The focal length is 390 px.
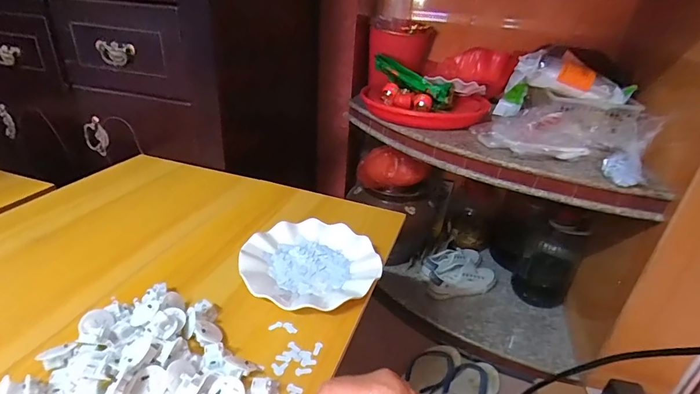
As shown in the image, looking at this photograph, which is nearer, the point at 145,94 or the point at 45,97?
the point at 145,94

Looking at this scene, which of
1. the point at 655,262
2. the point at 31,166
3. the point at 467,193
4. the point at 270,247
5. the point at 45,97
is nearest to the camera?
the point at 270,247

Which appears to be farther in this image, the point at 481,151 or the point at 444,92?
the point at 444,92

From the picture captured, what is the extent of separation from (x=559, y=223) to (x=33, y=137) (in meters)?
1.432

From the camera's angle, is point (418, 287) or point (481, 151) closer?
point (481, 151)

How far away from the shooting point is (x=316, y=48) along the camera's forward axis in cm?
123.7

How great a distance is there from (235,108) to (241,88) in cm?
6.5

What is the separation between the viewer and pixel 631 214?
77.4 cm

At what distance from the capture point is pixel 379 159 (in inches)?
46.94

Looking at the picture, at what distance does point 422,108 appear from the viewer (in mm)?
1034

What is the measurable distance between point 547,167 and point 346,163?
70.9cm

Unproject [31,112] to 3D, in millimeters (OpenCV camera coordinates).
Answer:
(-810, -216, 991)

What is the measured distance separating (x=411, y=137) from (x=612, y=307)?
0.702m

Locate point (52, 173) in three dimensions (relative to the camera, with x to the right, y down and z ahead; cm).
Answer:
(-80.4, -6.3, 105.3)

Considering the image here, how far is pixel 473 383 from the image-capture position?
39.29 inches

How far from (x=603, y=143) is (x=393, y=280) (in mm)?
683

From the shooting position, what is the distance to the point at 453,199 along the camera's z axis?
1438 mm

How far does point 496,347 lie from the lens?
1.061 metres

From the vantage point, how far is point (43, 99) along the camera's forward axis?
3.152 ft

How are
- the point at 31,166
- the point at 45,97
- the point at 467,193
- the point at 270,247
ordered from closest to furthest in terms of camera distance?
the point at 270,247 → the point at 45,97 → the point at 31,166 → the point at 467,193

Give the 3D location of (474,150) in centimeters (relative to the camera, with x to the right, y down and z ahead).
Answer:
(28.2, -10.5, 87.9)

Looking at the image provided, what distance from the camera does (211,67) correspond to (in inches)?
28.73

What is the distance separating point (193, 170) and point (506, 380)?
0.951 meters
